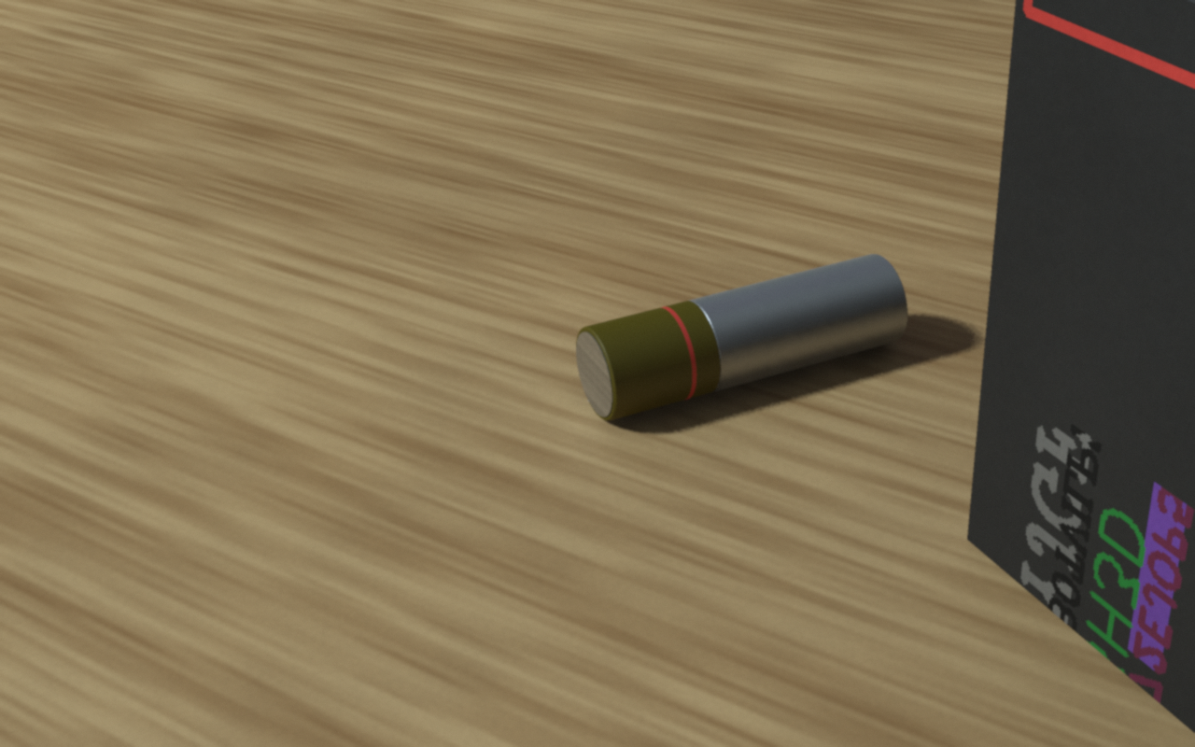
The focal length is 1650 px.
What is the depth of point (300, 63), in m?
0.384
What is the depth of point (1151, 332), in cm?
17.2
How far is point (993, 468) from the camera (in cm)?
20.4
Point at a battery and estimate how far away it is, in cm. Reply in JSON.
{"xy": [739, 335], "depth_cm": 24.2}
